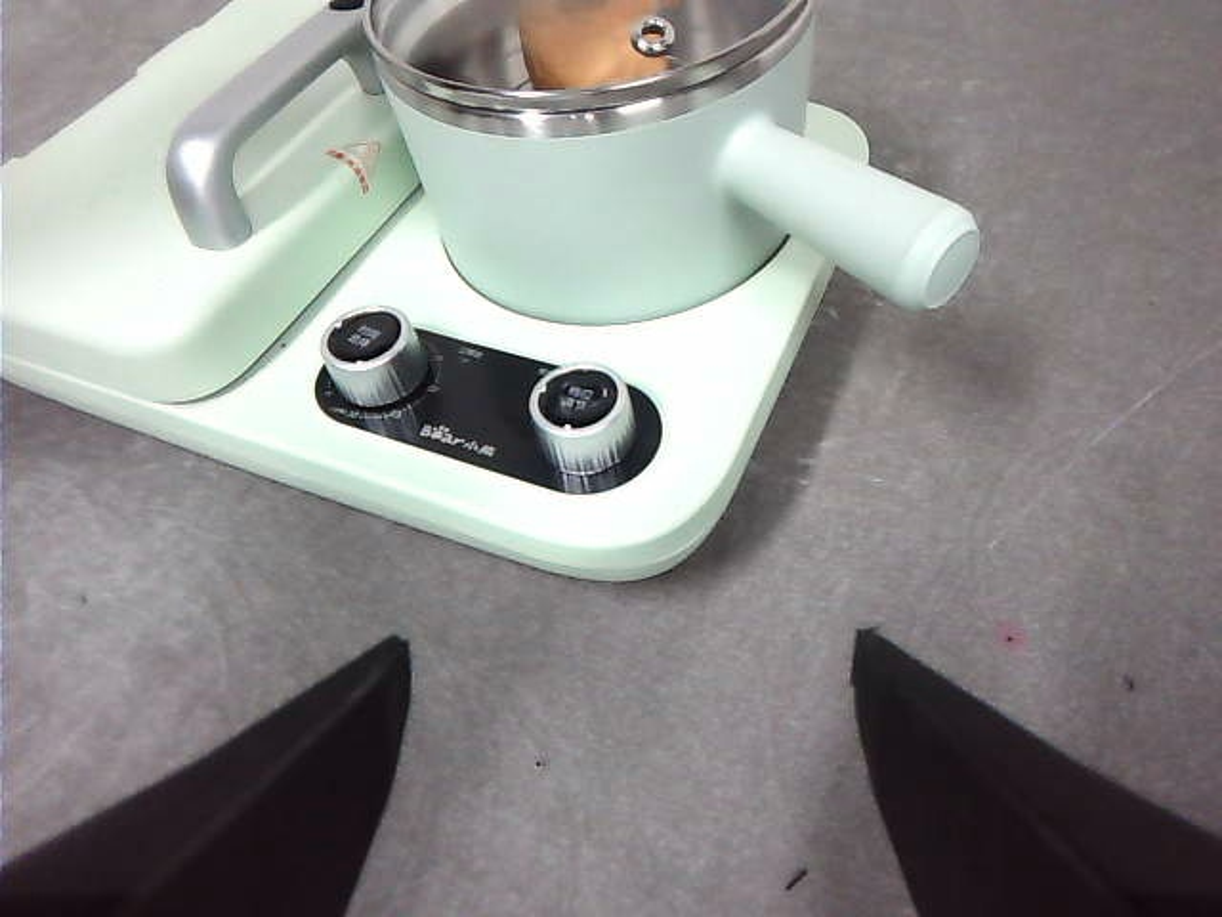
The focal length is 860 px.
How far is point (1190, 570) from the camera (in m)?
0.300
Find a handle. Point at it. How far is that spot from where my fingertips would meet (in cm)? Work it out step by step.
Where the fingertips would meet: at (633, 662), depth ≈ 12.3 cm
Handle: at (905, 239), depth ≈ 24.1 cm
Ahead = object depth − fingertip depth = 24.1 − 12.3 = 11.8 cm
Right of the fingertips ≈ 7.7 cm
Down from the fingertips ≈ -9.0 cm
Distance = √(ahead² + right² + down²) = √(11.8² + 7.7² + (-9.0)²) = 16.7 cm
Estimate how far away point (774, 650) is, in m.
0.299
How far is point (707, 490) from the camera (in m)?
0.278
